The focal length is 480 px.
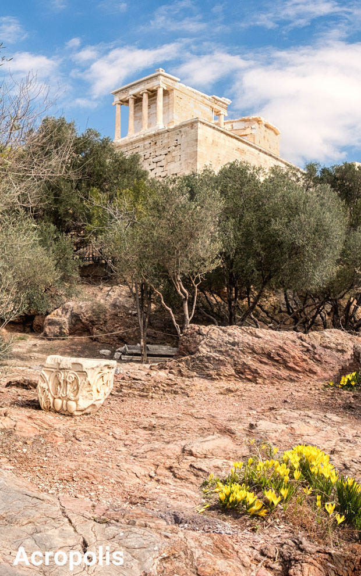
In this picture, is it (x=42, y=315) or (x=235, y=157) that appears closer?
(x=42, y=315)

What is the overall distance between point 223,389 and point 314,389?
1455 mm

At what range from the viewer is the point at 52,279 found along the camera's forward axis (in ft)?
51.2

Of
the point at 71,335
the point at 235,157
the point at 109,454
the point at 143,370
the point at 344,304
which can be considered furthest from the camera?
the point at 235,157

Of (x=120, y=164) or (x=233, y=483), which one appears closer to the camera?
(x=233, y=483)

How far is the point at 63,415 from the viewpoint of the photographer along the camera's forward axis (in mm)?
5988

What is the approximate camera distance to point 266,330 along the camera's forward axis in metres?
9.34

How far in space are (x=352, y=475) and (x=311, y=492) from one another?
583 millimetres

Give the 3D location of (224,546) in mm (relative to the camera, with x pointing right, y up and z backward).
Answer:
(279, -1645, -3041)

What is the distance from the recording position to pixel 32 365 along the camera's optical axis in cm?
1157

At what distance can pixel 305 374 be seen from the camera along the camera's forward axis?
8.71 metres

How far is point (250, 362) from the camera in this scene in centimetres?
872

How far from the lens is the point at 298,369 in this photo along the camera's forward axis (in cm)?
874

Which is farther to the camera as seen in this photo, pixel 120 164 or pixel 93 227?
pixel 120 164

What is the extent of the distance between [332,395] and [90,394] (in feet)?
11.7

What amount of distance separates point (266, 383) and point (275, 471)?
15.5 feet

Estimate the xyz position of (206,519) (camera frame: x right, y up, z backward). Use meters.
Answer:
(0.18, -1.62, -3.36)

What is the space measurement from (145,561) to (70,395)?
337 centimetres

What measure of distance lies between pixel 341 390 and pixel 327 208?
878cm

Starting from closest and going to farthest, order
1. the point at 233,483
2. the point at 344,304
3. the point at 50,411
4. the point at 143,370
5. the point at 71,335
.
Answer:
the point at 233,483 → the point at 50,411 → the point at 143,370 → the point at 71,335 → the point at 344,304

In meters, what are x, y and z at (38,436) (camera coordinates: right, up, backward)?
(-1.49, -1.56, -5.02)

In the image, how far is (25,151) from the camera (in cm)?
717

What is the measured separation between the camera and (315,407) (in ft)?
21.5
